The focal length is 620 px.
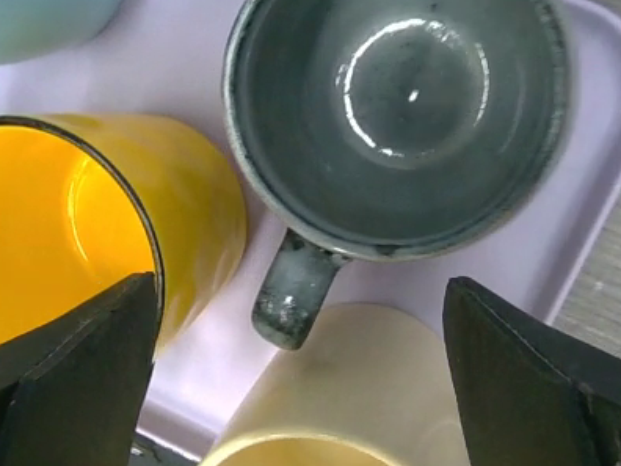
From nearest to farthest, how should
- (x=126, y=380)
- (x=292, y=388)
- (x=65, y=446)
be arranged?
(x=65, y=446) < (x=126, y=380) < (x=292, y=388)

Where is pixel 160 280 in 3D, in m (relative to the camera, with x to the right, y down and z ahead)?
(-0.039, 0.012, 0.160)

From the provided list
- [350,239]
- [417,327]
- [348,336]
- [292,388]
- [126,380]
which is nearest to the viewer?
[126,380]

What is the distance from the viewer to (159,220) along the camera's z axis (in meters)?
0.163

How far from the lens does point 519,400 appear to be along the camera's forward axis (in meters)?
0.099

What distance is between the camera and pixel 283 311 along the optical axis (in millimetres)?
169

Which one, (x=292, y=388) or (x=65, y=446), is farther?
(x=292, y=388)

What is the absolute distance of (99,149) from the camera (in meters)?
0.161

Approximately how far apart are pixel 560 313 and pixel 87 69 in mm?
209

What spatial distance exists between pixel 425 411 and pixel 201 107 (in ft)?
0.464

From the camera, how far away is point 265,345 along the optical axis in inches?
10.18

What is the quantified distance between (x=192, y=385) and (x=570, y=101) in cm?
19.9

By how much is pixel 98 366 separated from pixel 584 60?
18.2 centimetres

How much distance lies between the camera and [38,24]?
0.191 m

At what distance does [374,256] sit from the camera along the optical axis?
0.150m

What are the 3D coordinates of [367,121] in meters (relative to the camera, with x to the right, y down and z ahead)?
(0.020, -0.039, 0.213)

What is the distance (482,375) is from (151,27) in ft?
0.615

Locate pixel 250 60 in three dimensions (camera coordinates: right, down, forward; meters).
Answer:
(-0.014, -0.041, 0.147)

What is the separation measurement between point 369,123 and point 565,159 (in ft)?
0.231

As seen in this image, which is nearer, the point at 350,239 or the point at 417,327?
the point at 350,239

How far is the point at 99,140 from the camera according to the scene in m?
0.166

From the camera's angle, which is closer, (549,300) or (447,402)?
(447,402)

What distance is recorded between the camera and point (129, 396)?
0.426ft
